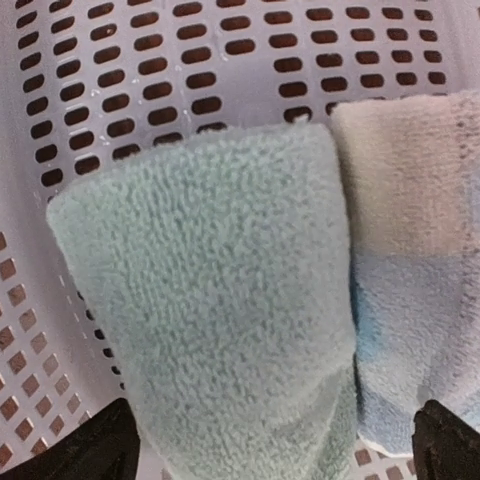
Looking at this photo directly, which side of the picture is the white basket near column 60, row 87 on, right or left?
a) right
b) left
b
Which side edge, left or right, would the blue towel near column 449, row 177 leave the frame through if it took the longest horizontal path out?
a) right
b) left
b
